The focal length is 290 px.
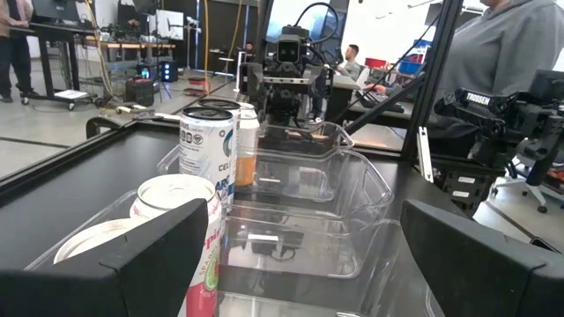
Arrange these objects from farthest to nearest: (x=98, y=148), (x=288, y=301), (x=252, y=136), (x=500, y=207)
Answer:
(x=500, y=207), (x=98, y=148), (x=252, y=136), (x=288, y=301)

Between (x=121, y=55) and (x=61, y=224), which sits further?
(x=121, y=55)

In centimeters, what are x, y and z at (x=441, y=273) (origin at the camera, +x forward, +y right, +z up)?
(8.6, 4.8, -3.4)

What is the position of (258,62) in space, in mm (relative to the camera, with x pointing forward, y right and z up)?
(559, -50, 194)

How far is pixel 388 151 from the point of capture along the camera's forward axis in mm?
836

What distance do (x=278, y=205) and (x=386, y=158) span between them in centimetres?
45.3

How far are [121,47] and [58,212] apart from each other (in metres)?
3.533

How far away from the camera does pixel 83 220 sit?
0.353 m

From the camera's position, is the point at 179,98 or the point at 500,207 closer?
the point at 500,207

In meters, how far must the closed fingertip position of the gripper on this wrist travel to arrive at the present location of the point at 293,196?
0.366

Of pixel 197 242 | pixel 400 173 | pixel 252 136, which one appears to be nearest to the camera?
pixel 197 242

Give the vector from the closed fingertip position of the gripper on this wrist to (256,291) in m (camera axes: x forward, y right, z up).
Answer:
(0.172, -0.038, -0.109)

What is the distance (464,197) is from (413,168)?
0.739ft

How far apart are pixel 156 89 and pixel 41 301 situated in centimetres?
403.1

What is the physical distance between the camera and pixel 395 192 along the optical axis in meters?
0.573

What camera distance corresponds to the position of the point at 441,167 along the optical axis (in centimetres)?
79.3

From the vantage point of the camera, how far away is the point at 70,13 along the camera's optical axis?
316.1 centimetres

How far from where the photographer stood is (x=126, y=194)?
42.5 centimetres

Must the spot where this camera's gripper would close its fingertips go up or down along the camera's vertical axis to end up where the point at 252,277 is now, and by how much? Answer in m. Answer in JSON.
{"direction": "down", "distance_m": 0.102}

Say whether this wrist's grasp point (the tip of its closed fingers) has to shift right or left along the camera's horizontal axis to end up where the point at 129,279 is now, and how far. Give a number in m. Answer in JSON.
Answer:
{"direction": "left", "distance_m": 0.042}

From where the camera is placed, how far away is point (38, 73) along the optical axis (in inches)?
142.93

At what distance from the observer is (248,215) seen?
404 millimetres

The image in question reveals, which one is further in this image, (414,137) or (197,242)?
(414,137)

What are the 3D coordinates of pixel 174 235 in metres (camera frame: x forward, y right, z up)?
(0.078, -0.030, -0.020)

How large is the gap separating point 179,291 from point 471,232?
3.25 inches

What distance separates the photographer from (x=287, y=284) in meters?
0.294

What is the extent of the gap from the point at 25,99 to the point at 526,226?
538.4 centimetres
